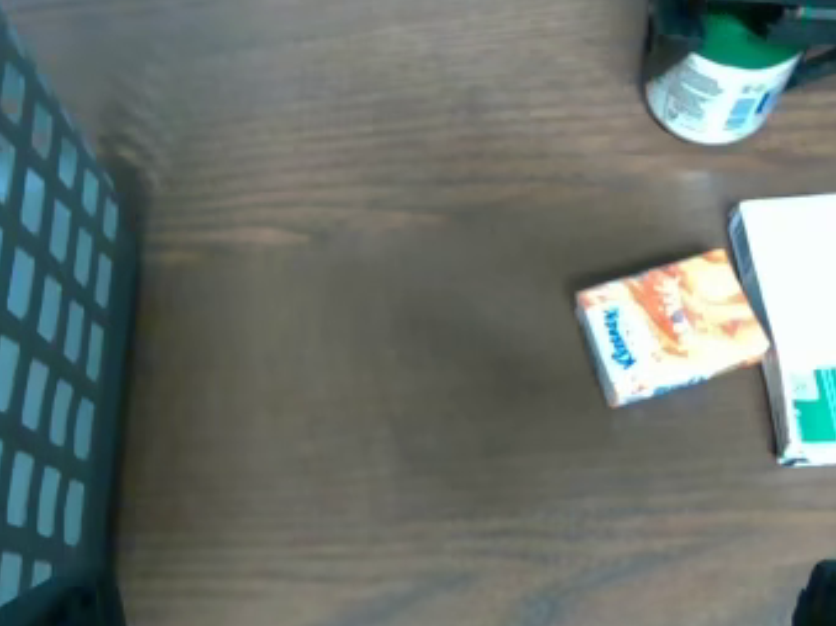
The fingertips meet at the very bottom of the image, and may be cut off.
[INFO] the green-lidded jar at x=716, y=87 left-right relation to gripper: right
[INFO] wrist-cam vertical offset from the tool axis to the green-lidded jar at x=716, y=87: up: 0.005 meters
